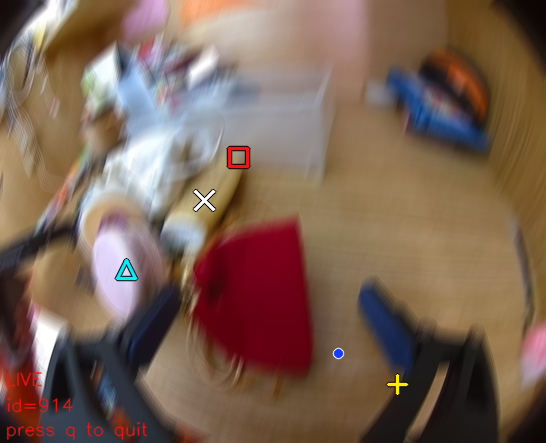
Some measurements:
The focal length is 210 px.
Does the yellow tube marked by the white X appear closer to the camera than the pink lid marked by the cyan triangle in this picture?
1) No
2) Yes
1

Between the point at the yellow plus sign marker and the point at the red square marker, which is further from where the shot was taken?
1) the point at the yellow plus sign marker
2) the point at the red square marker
2

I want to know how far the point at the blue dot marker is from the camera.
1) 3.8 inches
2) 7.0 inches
1

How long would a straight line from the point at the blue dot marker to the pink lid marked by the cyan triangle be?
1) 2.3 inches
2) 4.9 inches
2

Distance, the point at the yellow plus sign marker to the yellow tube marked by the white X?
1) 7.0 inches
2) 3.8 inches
1

